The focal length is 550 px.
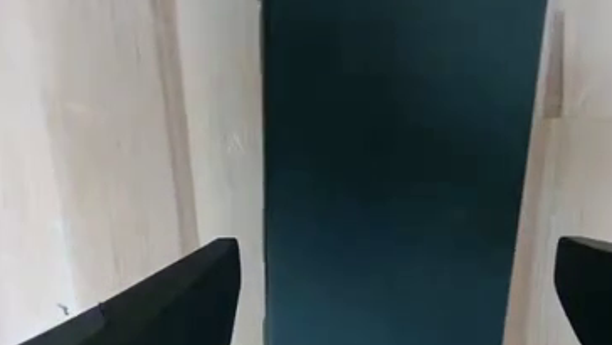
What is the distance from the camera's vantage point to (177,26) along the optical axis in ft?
0.50

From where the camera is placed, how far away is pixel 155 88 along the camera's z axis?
15.8 centimetres

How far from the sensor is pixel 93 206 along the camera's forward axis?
173 millimetres

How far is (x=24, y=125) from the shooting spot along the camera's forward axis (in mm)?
169

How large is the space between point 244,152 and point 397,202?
6.4 centimetres

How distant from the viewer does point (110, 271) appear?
0.18 m

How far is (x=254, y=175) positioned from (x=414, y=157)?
0.07 m

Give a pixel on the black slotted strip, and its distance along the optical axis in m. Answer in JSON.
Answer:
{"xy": [404, 111], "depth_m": 0.103}

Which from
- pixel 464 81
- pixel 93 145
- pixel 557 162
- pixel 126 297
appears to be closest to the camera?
pixel 126 297

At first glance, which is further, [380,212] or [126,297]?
[380,212]

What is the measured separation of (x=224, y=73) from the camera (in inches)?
6.05

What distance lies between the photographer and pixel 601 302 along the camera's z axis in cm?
8.7

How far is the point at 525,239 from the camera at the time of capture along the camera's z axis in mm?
154

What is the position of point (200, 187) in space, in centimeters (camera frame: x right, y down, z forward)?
(-3.1, 0.4, 16.5)

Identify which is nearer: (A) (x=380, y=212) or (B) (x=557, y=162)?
(A) (x=380, y=212)

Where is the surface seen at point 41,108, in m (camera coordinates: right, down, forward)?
(-0.078, -0.019, 0.166)

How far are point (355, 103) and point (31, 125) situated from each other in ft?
0.37
